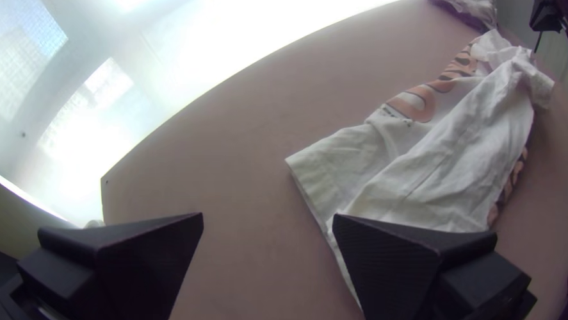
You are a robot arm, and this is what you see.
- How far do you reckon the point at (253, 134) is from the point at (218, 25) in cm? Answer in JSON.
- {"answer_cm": 30.4}
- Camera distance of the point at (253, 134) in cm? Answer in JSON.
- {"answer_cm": 29.7}
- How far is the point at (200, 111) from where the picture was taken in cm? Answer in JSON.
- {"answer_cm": 34.6}
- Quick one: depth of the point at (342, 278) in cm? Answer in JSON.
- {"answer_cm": 18.9}
